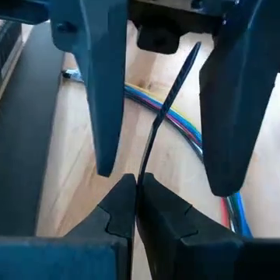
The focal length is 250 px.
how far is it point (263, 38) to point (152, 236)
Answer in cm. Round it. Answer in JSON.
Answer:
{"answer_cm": 7}
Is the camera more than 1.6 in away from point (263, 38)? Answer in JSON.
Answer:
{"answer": true}
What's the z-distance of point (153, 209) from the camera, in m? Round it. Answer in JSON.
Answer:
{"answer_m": 0.08}
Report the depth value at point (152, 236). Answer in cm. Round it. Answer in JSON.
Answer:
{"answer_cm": 8}
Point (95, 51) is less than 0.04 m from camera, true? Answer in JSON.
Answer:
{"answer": false}
